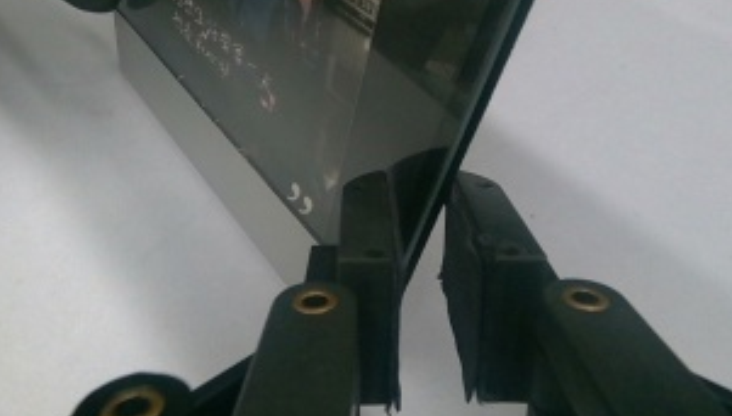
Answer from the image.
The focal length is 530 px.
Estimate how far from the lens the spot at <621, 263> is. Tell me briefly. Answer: Estimated at 0.168 metres.
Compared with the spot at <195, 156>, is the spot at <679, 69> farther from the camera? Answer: yes
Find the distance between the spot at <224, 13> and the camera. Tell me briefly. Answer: The spot at <224, 13> sits about 0.122 metres away.
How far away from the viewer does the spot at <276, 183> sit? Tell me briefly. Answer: About 0.133 metres.
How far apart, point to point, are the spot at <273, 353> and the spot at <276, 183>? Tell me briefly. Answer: Close to 0.076 metres.
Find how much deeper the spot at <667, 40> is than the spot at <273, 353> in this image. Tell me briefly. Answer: About 0.181 metres.
